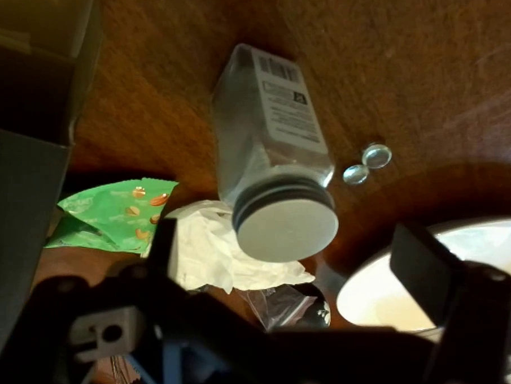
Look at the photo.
is the cap at <284, 215> thinner than 4 in across
Answer yes or no.
Yes
open gripper how much for the bottle at <274, 160> in inches?
2.0 in
what depth is the cap at <284, 215> at
(in inches)
6.5 in
